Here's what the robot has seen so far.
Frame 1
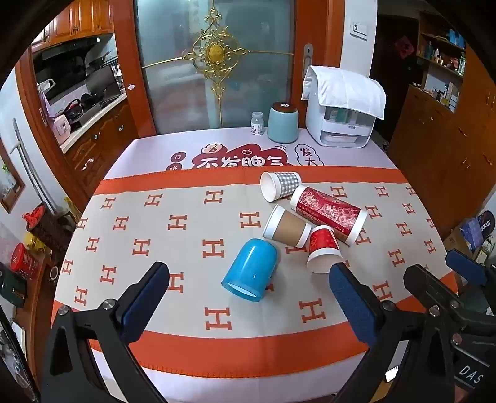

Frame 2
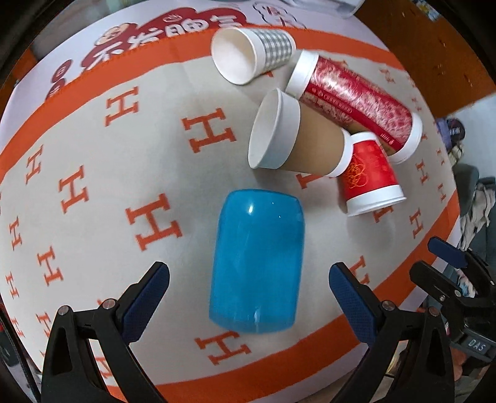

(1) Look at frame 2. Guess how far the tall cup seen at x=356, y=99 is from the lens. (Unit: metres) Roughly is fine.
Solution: That's 0.16m.
